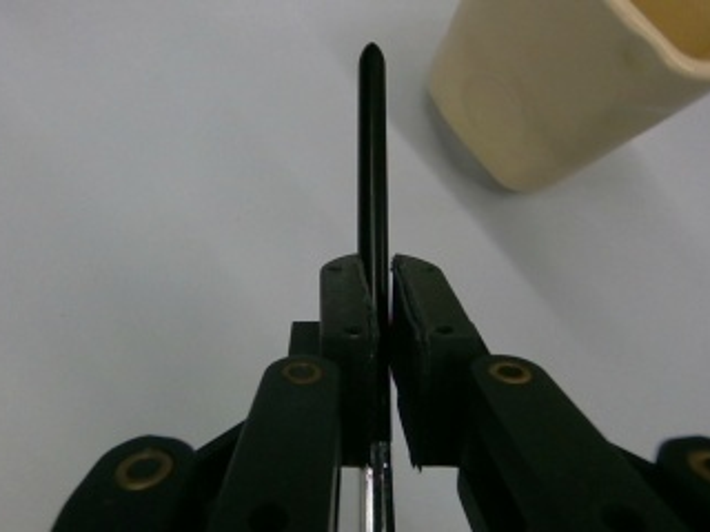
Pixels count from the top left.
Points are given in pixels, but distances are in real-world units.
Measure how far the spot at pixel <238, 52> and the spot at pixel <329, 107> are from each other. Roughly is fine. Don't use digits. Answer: five centimetres
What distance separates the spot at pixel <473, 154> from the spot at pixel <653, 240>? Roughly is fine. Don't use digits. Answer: ten centimetres
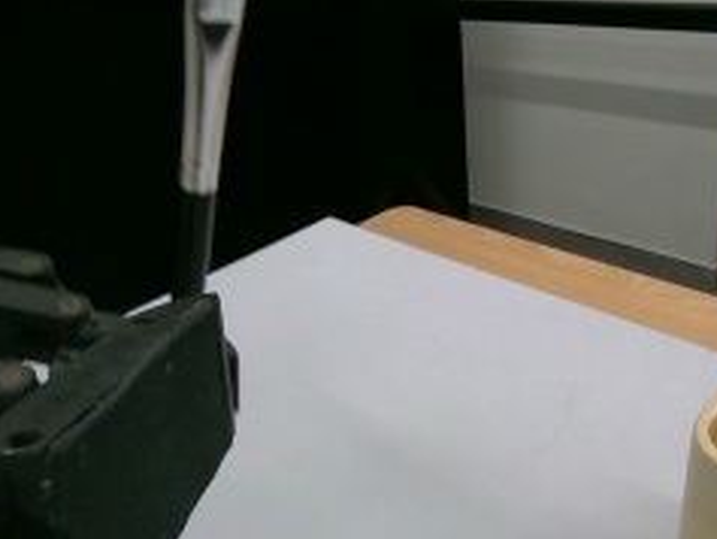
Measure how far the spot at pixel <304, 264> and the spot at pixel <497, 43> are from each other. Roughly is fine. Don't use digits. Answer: one hundred twenty-eight centimetres
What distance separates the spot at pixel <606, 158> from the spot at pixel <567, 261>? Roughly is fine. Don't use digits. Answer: one hundred eleven centimetres
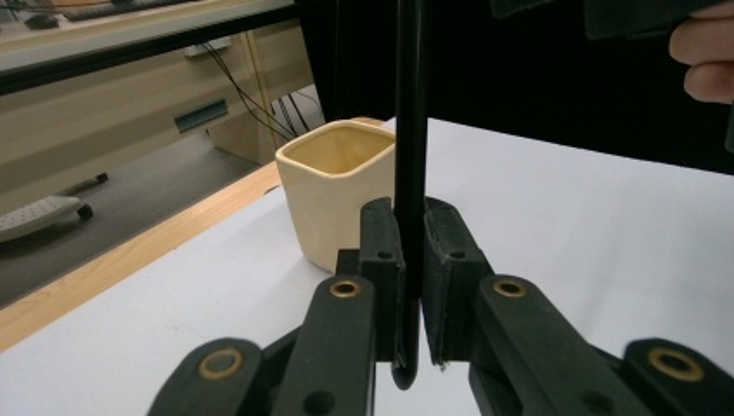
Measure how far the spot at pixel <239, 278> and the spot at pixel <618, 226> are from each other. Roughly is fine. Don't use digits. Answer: thirty-five centimetres
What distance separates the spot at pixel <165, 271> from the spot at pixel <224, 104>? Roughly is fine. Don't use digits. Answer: one hundred twenty-four centimetres
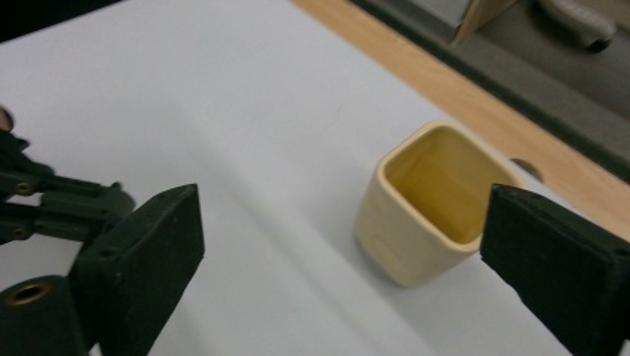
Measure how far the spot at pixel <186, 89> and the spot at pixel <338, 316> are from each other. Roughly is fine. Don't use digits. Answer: thirty centimetres
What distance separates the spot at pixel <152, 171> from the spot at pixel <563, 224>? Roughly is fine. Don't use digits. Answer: thirty-four centimetres
